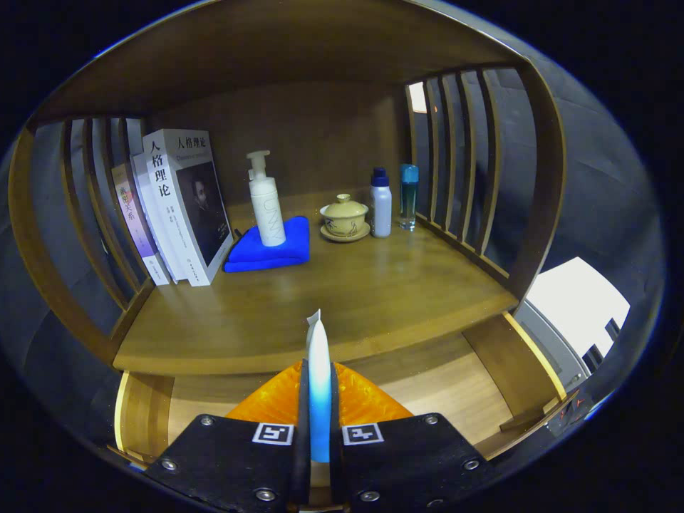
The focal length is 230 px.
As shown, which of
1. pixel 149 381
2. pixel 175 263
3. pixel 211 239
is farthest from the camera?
pixel 211 239

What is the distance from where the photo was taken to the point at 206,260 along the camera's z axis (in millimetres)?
303

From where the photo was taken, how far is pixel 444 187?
386mm

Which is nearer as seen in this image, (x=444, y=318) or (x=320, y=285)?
(x=444, y=318)

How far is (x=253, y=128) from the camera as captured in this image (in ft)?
1.151

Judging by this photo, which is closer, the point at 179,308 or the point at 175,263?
the point at 179,308

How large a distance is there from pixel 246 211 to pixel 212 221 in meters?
0.105

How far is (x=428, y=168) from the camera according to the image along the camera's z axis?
416 mm

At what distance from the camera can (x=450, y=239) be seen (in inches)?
15.21

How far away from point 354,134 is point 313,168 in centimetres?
11.7

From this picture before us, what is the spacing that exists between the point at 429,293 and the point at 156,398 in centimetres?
40.3

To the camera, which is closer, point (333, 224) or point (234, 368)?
point (234, 368)

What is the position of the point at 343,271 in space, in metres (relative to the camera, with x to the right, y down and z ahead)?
(0.002, 0.025, 0.330)

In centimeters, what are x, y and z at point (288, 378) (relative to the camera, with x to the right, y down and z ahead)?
(-2.6, 7.1, 10.2)

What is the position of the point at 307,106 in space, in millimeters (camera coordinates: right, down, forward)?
(-55, -328, 352)

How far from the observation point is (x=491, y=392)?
0.223 meters

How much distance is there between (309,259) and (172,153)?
0.271 metres

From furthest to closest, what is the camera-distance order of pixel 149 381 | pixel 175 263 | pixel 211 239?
pixel 211 239 > pixel 175 263 > pixel 149 381

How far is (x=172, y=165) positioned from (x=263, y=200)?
0.509ft

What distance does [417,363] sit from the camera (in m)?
0.287

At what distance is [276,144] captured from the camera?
0.383 m

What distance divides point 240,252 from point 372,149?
34.5cm

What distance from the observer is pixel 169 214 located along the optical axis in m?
0.236
